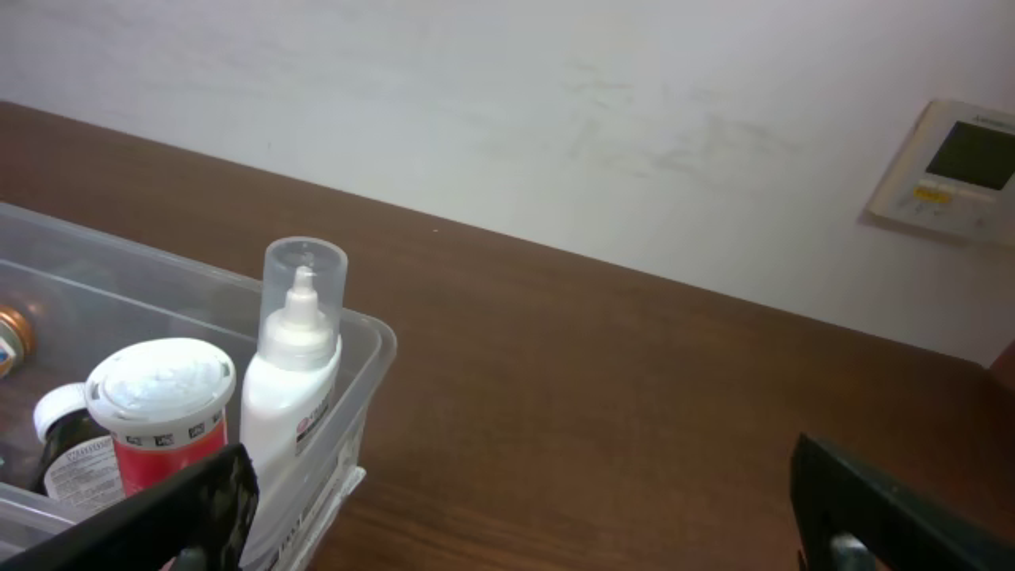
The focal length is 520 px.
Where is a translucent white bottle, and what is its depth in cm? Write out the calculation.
Location: (291, 397)
Opposite edges: (276, 519), (305, 238)
Span in pixels = sqrt((305 - 276)^2 + (519 - 238)^2) = 282 px
Real span: about 9.6 cm
Depth = focal length * real span / span in pixels = 520 * 9.6 / 282 = 17.7 cm
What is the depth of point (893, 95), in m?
0.495
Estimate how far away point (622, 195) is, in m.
0.587
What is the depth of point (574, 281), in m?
0.564
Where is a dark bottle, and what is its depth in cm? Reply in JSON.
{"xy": [80, 473], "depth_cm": 21.4}
